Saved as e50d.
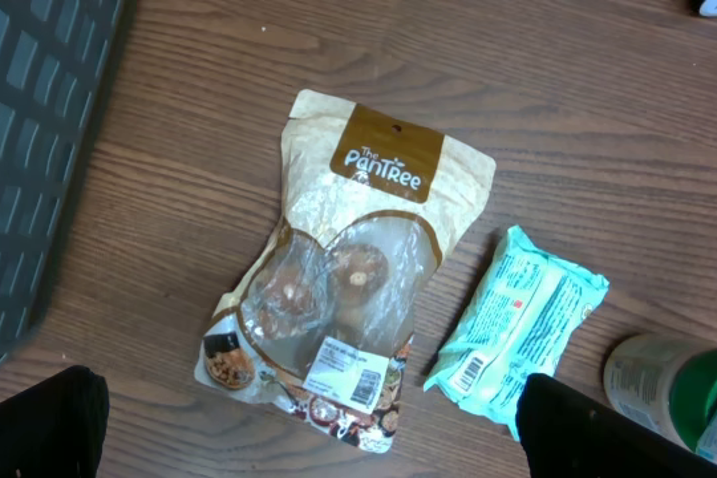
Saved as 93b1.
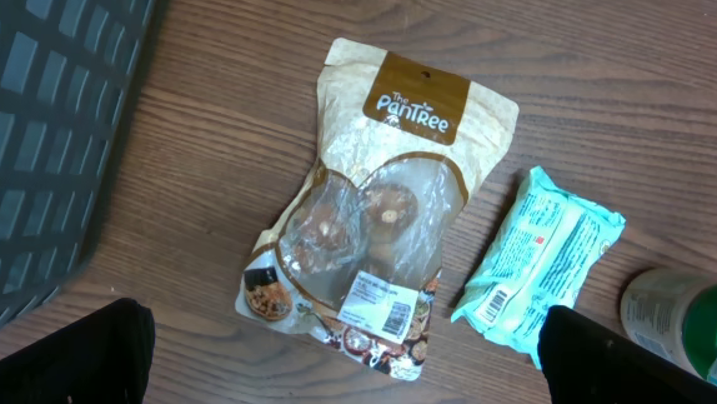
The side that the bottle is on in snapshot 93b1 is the right.
